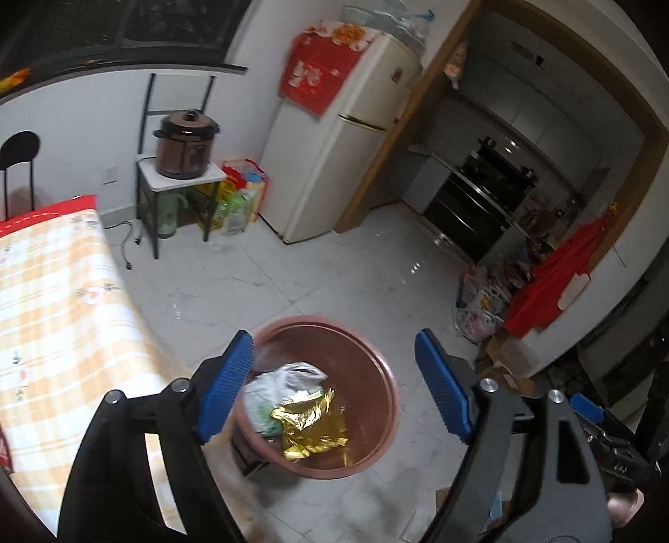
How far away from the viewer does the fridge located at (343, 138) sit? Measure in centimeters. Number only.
120.1
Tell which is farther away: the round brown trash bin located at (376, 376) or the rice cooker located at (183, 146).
rice cooker
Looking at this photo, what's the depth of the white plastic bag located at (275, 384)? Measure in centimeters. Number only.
37.3
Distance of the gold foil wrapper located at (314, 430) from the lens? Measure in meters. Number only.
0.344
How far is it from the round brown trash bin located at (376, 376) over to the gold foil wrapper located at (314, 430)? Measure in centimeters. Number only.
14.0
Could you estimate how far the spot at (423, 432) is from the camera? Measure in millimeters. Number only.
1065
